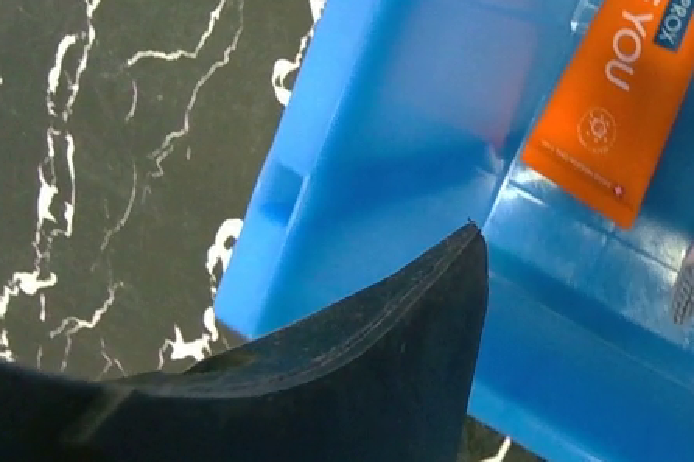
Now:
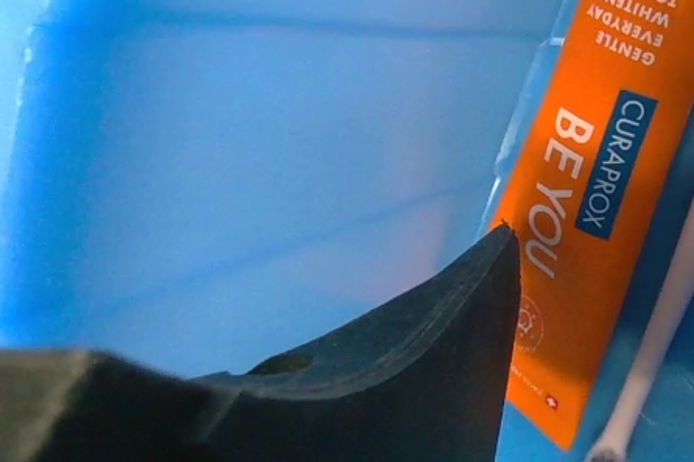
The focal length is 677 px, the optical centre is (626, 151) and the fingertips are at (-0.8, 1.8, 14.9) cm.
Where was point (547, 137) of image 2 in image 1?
out of view
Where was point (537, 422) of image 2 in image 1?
[604, 211]
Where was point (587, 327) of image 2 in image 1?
[653, 126]
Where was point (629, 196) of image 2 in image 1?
out of view
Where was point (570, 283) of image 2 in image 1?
[642, 93]
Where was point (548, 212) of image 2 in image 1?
[631, 34]
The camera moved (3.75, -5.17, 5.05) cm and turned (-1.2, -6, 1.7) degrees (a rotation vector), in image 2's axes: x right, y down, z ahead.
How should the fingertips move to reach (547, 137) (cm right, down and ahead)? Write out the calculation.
Same point in image 1: out of view, so can't triangulate
Depth by eye: about 14.1 cm
Right of the camera = (x - centre x) * depth / focal length = (547 - 626) * 14.1 / 677 = -1.6 cm
Down from the camera = (y - centre y) * depth / focal length = (137 - 151) * 14.1 / 677 = -0.3 cm
From the fingertips = (right, down, depth) - fingertips = (-1.6, -0.3, 14.1) - (-0.8, 1.8, 14.9) = (-0.8, -2.1, -0.8) cm
Would closing now pinch that exact spot? no
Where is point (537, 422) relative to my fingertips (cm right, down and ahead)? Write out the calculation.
Same point in image 1: (604, 211)
Lens distortion: small
Corrected for the turn = (604, 211) rotated by (1.2, 6, -1.7) degrees = (677, 196)
Shift in y = 196 - 422 = -226 px
Pixels from centre = 196 - 151 = 45 px
Depth = (focal length * move down - pixels from centre * move ahead) / shift = (677 * (-5.17) - 45 * 5.05) / (-226) = (-3500.09 - 227.25) / (-226) = -3727.34 / (-226) = 16.5 cm
Right of the camera = (x - centre x) * depth / focal length = (537 - 626) * 16.5 / 677 = -2.2 cm
Down from the camera = (y - centre y) * depth / focal length = (422 - 151) * 16.5 / 677 = 6.6 cm
From the fingertips = (right, down, depth) - fingertips = (-2.2, 6.6, 16.5) - (-0.8, 1.8, 14.9) = (-1.4, 4.8, 1.6) cm
Would closing now pinch that exact spot? no
